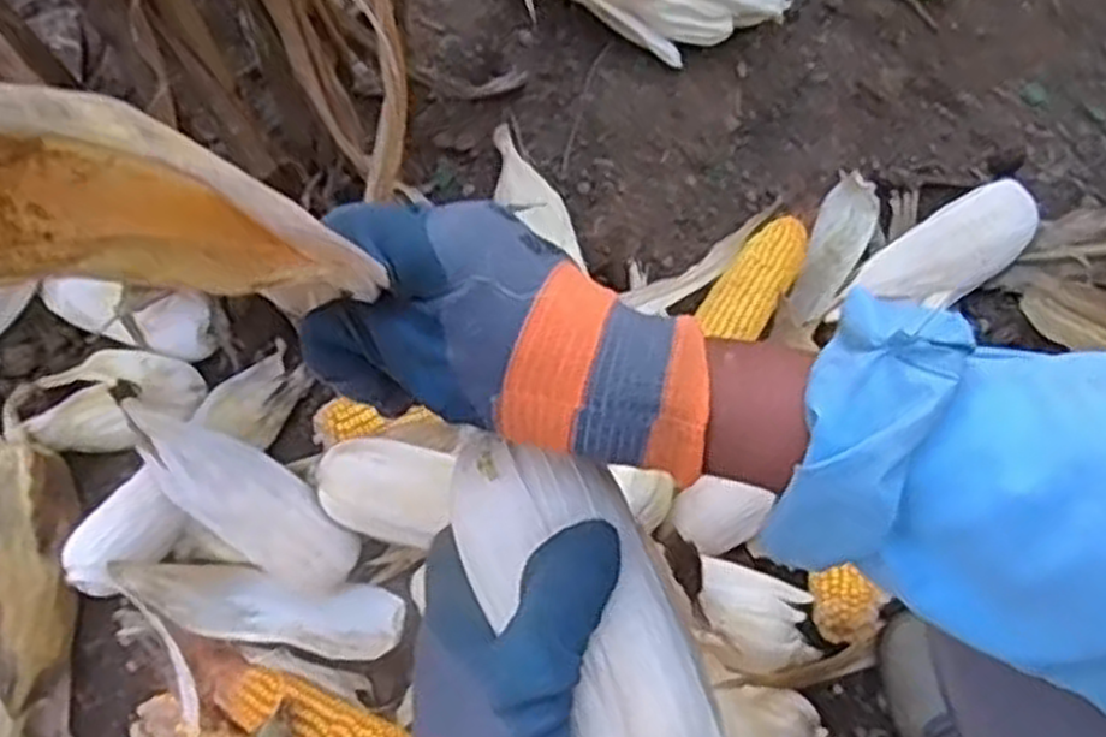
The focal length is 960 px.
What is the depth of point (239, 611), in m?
0.669
